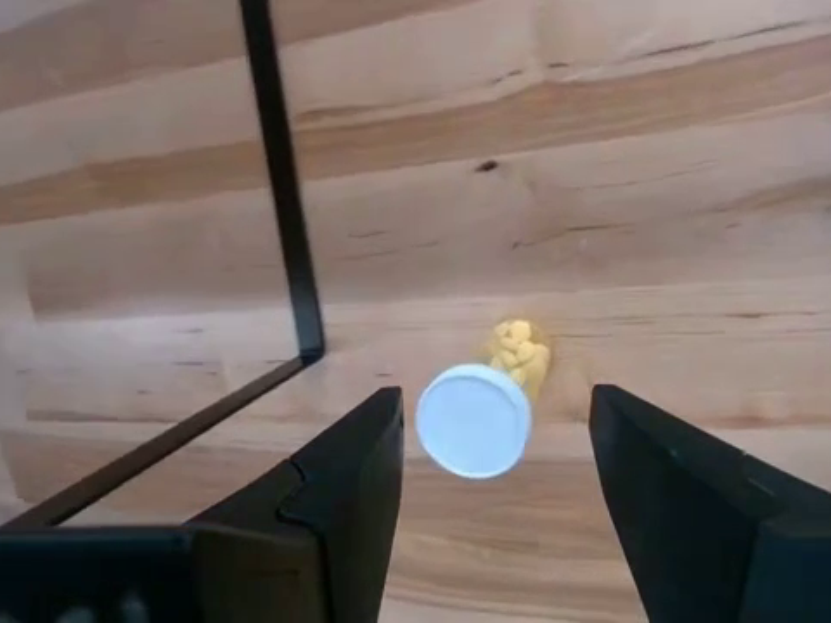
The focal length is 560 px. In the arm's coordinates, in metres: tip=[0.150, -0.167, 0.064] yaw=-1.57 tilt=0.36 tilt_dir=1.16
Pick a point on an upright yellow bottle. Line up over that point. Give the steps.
Upright yellow bottle: at (476, 416)
Spot straight below the gripper: (566, 321)
Gap right in the image ≈ -0.011 m
Gap up in the image ≈ -0.009 m
Image right, in the arm's axes = (cos(yaw), sin(yaw)) = (cos(-1.57), sin(-1.57)) = (0.001, -1.000)
Image up, in the arm's axes = (-sin(yaw), cos(yaw)) = (1.000, 0.001)
Move = gap right * image right + gap up * image up = -0.011 * (0.001, -1.000) + (-0.009) * (1.000, 0.001) = (-0.009, 0.011) m
Target = tip + move = (0.150, -0.167) + (-0.009, 0.011) = (0.141, -0.156) m
Length of the move = sqrt((-0.009)^2 + 0.011^2) = 0.014 m
Lined up before the move (within 0.02 m)? 0.014 < 0.02, so yes
